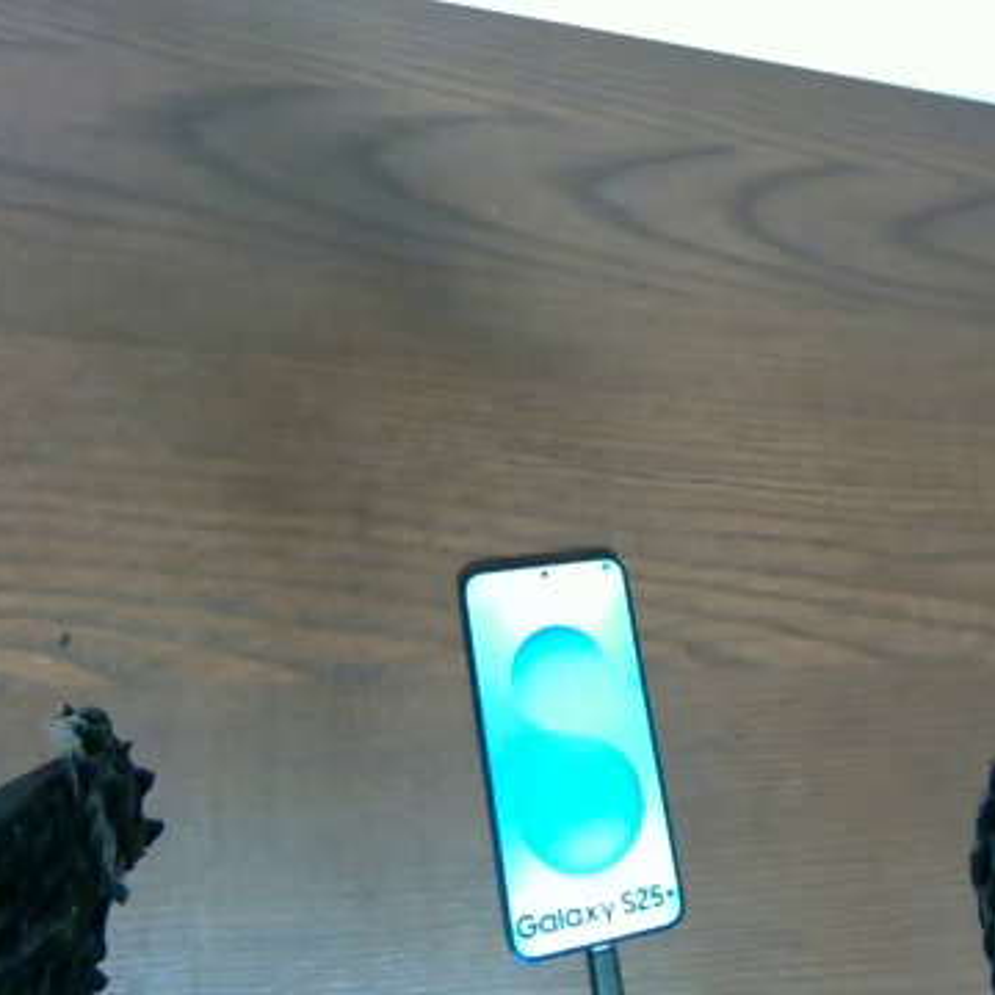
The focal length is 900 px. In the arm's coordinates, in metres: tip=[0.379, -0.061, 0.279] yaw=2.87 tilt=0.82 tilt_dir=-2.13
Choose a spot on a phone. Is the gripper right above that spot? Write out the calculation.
Phone: at (562, 700)
Spot straight below the gripper: (353, 802)
Offset right in the picture: about 0.082 m
Offset up in the picture: about 0.041 m
Picture right, in the arm's axes = (cos(yaw), sin(yaw)) = (cos(2.87), sin(2.87)) = (-0.963, 0.268)
Picture up, in the arm's axes = (-sin(yaw), cos(yaw)) = (-0.268, -0.963)
Move = offset right * picture right + offset up * picture up = 0.082 * (-0.963, 0.268) + 0.041 * (-0.268, -0.963) = (-0.090, -0.018) m
New position = tip + move = (0.379, -0.061) + (-0.090, -0.018) = (0.289, -0.079) m
Length of the move = sqrt((-0.090)^2 + (-0.018)^2) = 0.092 m
Lined up (within 0.02 m)? 0.092 >= 0.02, so no
